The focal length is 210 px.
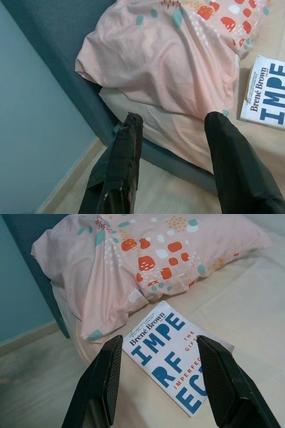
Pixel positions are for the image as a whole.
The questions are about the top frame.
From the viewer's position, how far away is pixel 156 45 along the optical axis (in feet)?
1.272

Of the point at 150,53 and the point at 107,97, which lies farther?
the point at 107,97

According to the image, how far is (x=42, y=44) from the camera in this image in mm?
456

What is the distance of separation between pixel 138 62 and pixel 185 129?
0.554ft

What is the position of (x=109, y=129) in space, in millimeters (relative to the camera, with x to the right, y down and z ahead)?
(-114, 78, 737)

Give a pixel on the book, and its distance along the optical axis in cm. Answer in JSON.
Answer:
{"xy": [284, 93], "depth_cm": 38.6}

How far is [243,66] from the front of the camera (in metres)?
0.433

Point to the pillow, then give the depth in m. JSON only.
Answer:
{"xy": [170, 54], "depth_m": 0.378}

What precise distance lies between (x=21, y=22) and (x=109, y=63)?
0.194m

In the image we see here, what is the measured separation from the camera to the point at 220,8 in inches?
15.88

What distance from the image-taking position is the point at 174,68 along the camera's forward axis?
14.95 inches

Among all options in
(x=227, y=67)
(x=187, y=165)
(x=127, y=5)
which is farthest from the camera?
(x=187, y=165)

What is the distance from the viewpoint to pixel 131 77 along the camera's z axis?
435 mm

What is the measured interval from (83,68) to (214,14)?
0.999 feet

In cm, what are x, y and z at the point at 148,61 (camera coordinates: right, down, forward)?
(1.1, -8.5, 39.4)

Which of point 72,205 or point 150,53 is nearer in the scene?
point 150,53

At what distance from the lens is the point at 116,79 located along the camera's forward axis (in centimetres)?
46.6

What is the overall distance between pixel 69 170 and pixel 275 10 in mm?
861

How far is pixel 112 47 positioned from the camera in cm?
43.6
